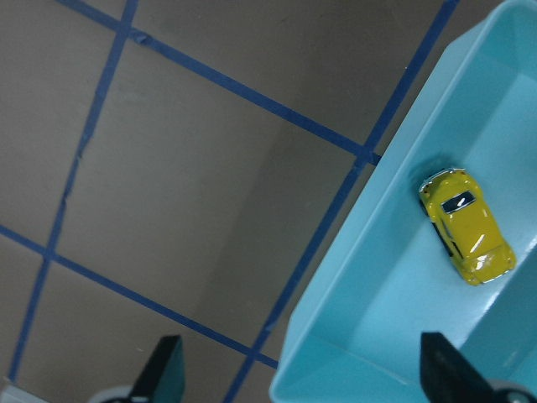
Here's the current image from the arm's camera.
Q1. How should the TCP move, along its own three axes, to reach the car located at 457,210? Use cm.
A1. right: 14.0 cm, then up: 3.7 cm, then forward: 16.0 cm

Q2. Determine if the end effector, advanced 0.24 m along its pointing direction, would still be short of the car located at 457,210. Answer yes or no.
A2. no

